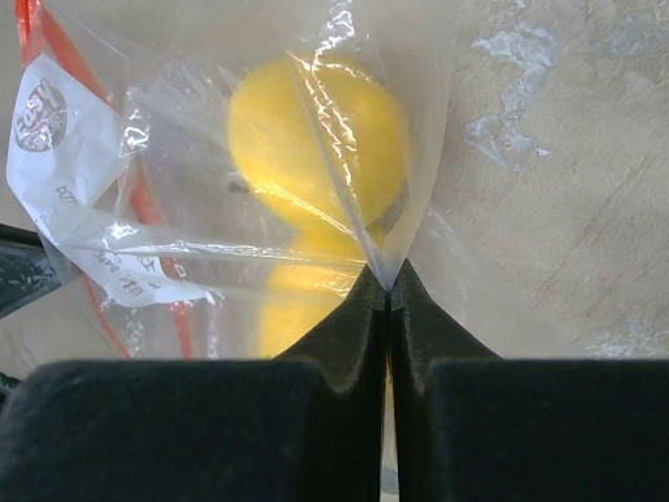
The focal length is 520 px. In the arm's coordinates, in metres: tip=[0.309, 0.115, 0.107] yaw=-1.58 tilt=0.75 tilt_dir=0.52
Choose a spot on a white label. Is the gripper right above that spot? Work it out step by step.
White label: at (64, 163)
Going straight down, the gripper lands at: (480, 197)
Offset right in the picture ≈ -0.134 m
Offset up in the picture ≈ 0.023 m
Picture right, in the arm's axes = (cos(yaw), sin(yaw)) = (cos(-1.58), sin(-1.58)) = (-0.009, -1.000)
Picture up, in the arm's axes = (-sin(yaw), cos(yaw)) = (1.000, -0.009)
Move = offset right × picture right + offset up × picture up = -0.134 × (-0.009, -1.000) + 0.023 × (1.000, -0.009) = (0.024, 0.134) m
Target = tip + move = (0.309, 0.115) + (0.024, 0.134) = (0.333, 0.249) m
Length of the move = √(0.024² + 0.134²) = 0.136 m
Lined up (within 0.02 m)? 0.136 ≥ 0.02, so no
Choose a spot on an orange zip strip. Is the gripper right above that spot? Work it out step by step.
Orange zip strip: at (145, 212)
Going straight down, the gripper lands at: (480, 197)
Offset right in the picture ≈ -0.116 m
Offset up in the picture ≈ 0.001 m
Picture right, in the arm's axes = (cos(yaw), sin(yaw)) = (cos(-1.58), sin(-1.58)) = (-0.009, -1.000)
Picture up, in the arm's axes = (-sin(yaw), cos(yaw)) = (1.000, -0.009)
Move = offset right × picture right + offset up × picture up = -0.116 × (-0.009, -1.000) + 0.001 × (1.000, -0.009) = (0.002, 0.116) m
Target = tip + move = (0.309, 0.115) + (0.002, 0.116) = (0.311, 0.231) m
Length of the move = √(0.002² + 0.116²) = 0.116 m
Lined up (within 0.02 m)? 0.116 ≥ 0.02, so no
